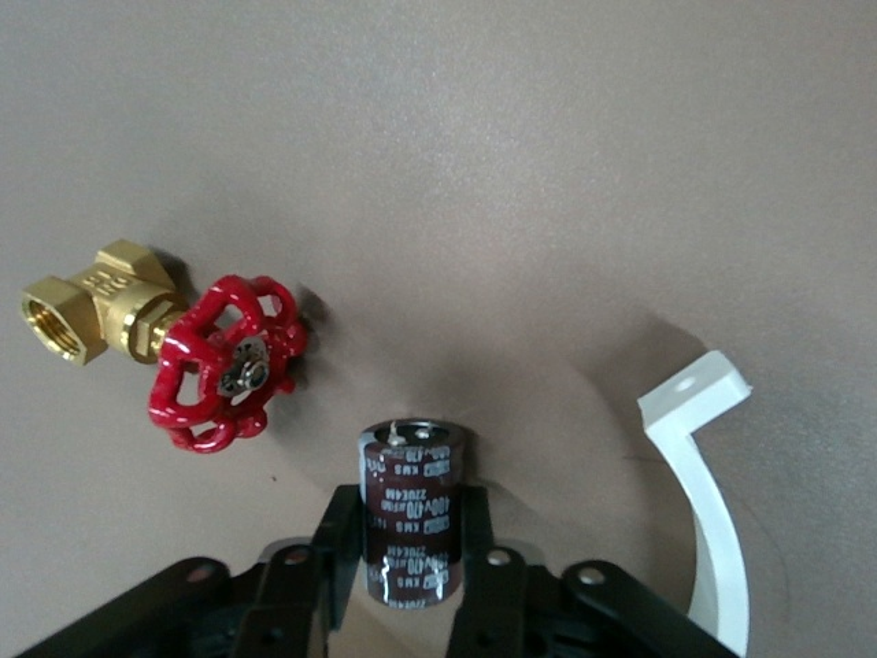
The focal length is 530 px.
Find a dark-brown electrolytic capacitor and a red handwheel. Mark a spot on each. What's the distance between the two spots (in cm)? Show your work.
Dark-brown electrolytic capacitor: pixel (409, 481), depth ≈ 14.1 cm
Red handwheel: pixel (207, 351), depth ≈ 12.8 cm
Difference across the image ≈ 5.9 cm
Depth difference = 14.1 − 12.8 = 1.3 cm
Total distance = √(difference across the image² + depth difference²) = √(5.9² + 1.3²) = 6.0 cm
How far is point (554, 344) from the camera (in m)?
0.154
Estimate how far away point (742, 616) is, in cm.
13.2
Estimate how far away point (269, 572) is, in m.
0.112
